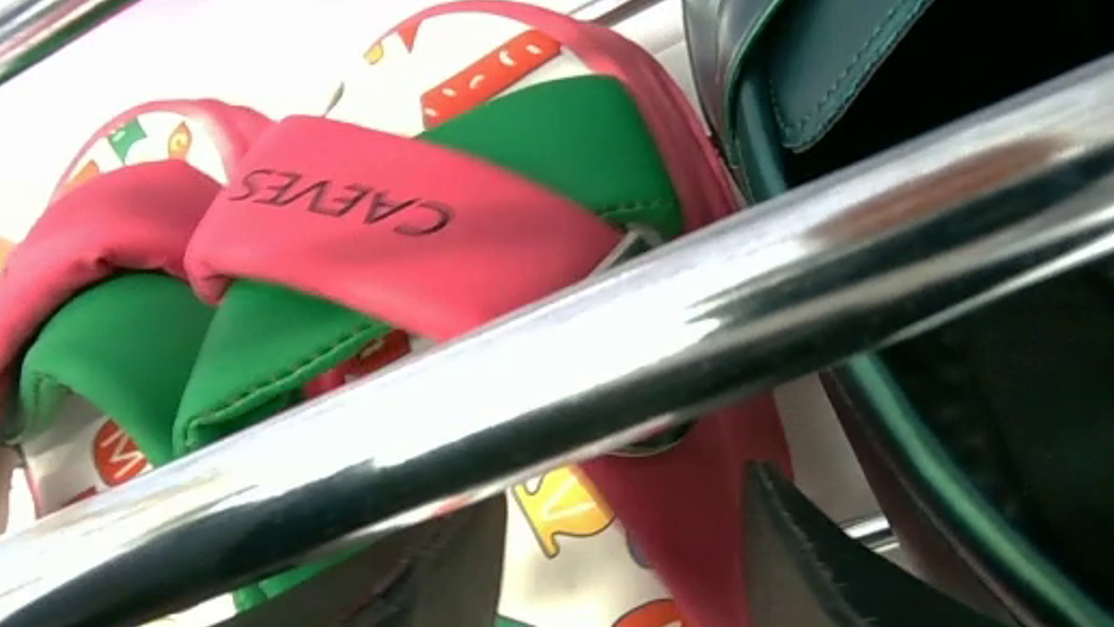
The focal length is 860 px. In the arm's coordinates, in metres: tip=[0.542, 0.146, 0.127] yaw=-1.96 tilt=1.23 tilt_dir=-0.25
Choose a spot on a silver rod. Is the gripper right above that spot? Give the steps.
Silver rod: at (438, 442)
Going straight down, the gripper lands at: (620, 488)
Error right in the image ≈ 0.013 m (measured in the arm's xy plane; from this camera angle, the point appears left of the landing spot)
Error up in the image ≈ -0.010 m (measured in the arm's xy plane; from this camera angle, the point appears above the landing spot)
Image right, in the arm's axes = (cos(yaw), sin(yaw)) = (cos(-1.96), sin(-1.96)) = (-0.379, -0.925)
Image up, in the arm's axes = (-sin(yaw), cos(yaw)) = (0.925, -0.379)
Move = error right × image right + error up × image up = 0.013 × (-0.379, -0.925) + (-0.010) × (0.925, -0.379) = (-0.014, -0.008) m
New position = tip + move = (0.542, 0.146) + (-0.014, -0.008) = (0.528, 0.138) m
Length of the move = √((-0.014)² + (-0.008)²) = 0.016 m
Lined up (within 0.02 m)? 0.016 < 0.02, so yes
